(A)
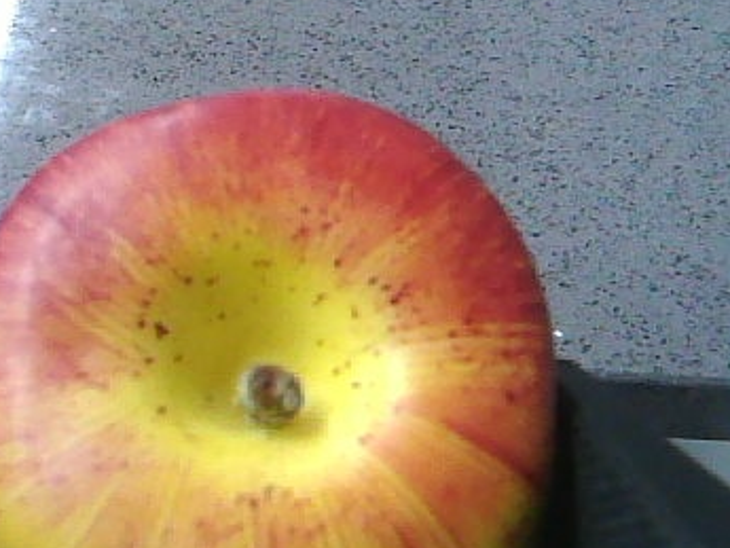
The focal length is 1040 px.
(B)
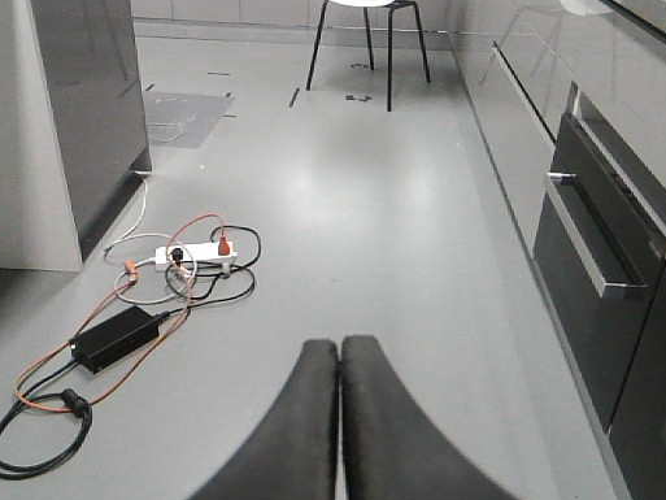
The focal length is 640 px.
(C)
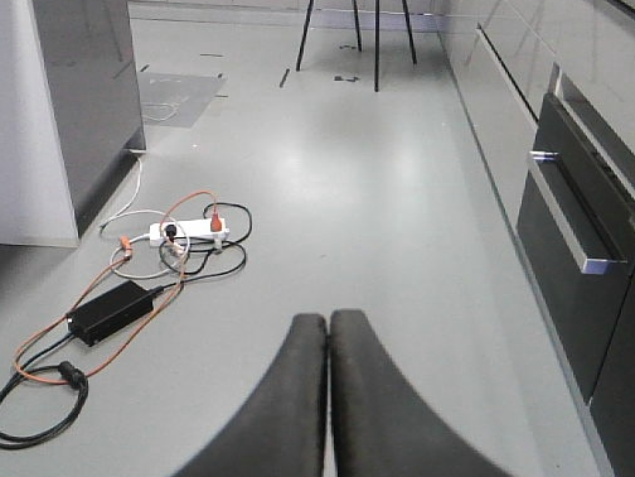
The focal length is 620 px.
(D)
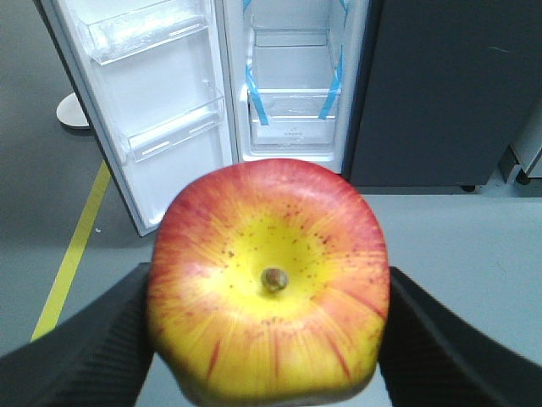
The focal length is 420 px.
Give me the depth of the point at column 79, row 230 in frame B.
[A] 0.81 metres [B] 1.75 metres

B

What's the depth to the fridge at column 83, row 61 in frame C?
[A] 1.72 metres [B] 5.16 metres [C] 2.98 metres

A

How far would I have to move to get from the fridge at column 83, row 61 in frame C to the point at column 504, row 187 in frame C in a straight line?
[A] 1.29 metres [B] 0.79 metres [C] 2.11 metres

A

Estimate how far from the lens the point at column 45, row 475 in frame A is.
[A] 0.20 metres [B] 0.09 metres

B

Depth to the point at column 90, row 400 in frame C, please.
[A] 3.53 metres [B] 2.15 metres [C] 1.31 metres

C

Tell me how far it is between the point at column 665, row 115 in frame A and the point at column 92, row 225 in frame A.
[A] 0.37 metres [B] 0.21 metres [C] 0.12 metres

A

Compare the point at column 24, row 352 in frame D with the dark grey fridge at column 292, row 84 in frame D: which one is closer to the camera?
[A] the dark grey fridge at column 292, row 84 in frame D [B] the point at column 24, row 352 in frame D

B

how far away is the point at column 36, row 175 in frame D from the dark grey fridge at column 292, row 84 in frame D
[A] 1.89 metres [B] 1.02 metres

B

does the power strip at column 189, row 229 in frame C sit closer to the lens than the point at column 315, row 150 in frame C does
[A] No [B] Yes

B

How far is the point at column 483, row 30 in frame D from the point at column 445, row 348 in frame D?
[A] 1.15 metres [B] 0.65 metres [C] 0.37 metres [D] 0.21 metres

A

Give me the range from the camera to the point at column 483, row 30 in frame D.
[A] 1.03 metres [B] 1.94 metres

A

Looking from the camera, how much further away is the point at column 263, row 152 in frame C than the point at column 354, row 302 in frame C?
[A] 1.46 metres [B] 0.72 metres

B

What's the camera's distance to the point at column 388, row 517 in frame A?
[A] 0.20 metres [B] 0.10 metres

B

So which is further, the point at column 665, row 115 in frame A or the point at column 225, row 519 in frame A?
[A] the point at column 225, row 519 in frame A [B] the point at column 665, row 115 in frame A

B

